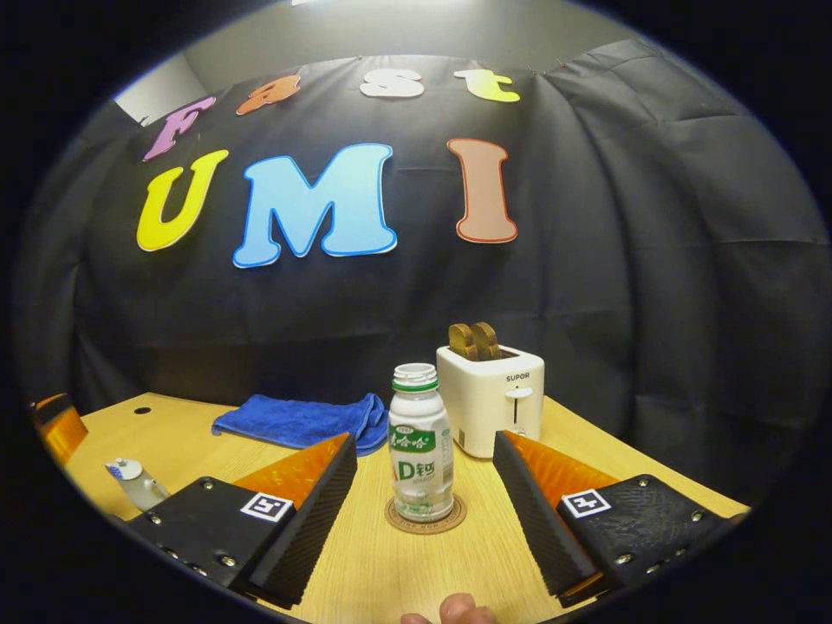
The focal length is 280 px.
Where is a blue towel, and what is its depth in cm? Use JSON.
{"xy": [292, 423], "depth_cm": 43.0}
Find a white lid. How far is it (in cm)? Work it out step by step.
Pixel: (415, 375)
Endpoints: (394, 377), (437, 377)
Apparent span = 437 - 394 = 43 px
Actual span ≈ 3.4 cm
Distance = focal length * actual span / apparent span = 280 * 3.4 / 43 = 22.1 cm
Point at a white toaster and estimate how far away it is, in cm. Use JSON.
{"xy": [492, 391], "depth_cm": 33.3}
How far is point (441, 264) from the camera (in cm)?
55.0
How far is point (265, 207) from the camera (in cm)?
48.6
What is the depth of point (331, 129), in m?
0.500
